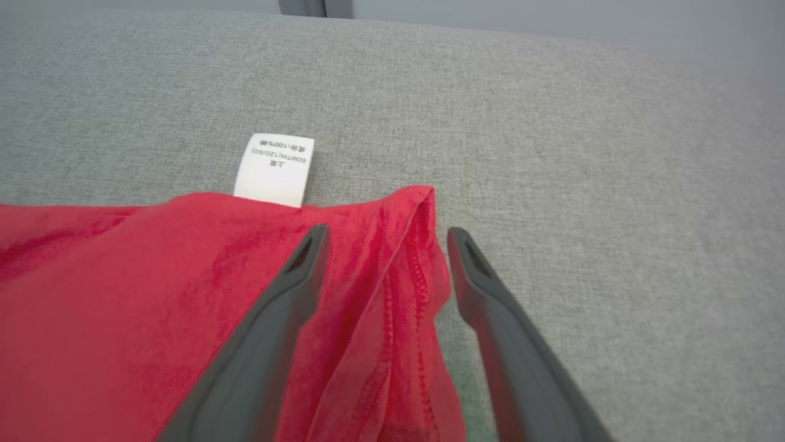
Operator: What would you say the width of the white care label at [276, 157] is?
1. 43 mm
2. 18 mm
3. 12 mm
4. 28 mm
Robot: 4. 28 mm
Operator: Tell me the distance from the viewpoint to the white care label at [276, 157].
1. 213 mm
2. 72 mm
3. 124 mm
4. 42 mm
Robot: 3. 124 mm
